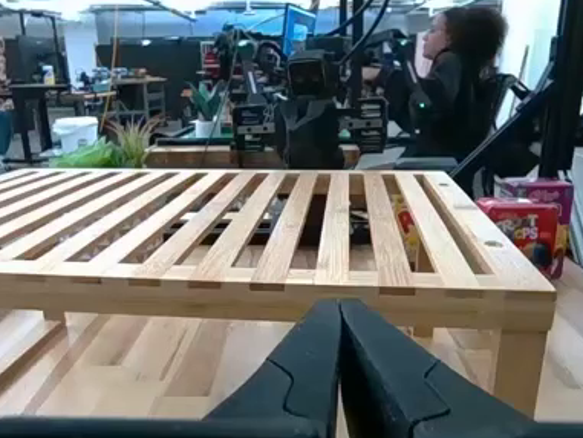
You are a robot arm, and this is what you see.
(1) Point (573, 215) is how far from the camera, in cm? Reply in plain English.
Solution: Measured from the camera, point (573, 215) is 67.1cm away.
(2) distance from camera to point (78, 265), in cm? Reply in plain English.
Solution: Relative to the camera, point (78, 265) sits at a depth of 23.8cm.
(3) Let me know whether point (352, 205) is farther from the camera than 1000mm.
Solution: no
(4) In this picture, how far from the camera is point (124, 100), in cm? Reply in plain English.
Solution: The distance from the camera to point (124, 100) is 488.9cm.
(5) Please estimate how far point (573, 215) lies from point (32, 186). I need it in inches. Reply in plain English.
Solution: From point (573, 215) to point (32, 186) it is 25.7in.
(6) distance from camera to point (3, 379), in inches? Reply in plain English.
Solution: Relative to the camera, point (3, 379) sits at a depth of 17.2in.
